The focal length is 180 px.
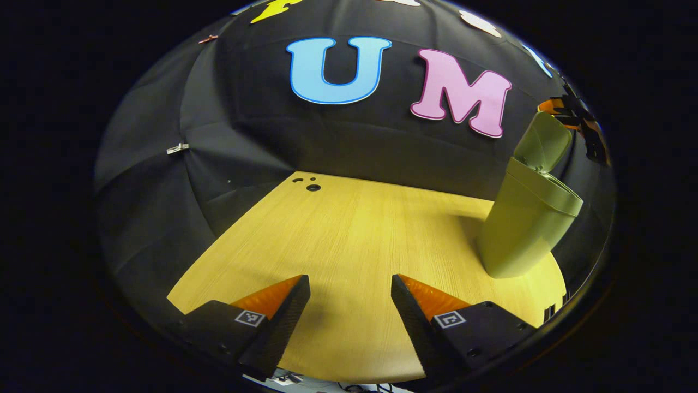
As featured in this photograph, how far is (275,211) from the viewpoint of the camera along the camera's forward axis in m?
0.49

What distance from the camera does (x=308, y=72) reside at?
40.4 cm

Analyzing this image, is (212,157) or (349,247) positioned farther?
(212,157)

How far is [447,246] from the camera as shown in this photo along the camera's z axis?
41.1 cm

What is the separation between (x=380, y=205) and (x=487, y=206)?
539 mm

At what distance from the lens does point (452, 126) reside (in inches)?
17.80

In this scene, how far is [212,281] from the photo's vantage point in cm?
24.3

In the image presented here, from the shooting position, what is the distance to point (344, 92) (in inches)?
17.55

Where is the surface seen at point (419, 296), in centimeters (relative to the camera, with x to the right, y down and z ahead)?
(5.2, 8.1, 10.5)

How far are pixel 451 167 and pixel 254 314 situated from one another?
698mm

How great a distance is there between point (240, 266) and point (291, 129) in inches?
20.98

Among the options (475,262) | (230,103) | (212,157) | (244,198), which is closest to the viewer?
(475,262)

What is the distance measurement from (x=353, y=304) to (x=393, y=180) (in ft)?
1.75

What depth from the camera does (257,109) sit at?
1.650 ft

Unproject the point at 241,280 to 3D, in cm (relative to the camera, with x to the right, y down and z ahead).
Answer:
(-21.9, 18.1, 26.9)

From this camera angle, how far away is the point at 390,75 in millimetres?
393

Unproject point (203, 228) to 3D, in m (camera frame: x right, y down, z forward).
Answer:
(-0.663, 0.142, 0.573)

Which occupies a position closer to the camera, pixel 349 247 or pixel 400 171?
pixel 349 247

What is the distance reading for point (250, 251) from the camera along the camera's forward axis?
0.34 m

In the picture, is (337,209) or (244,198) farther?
(244,198)

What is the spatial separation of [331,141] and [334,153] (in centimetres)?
5.3

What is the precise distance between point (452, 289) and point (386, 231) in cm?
25.0

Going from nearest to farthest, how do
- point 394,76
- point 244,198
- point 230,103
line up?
point 394,76
point 230,103
point 244,198
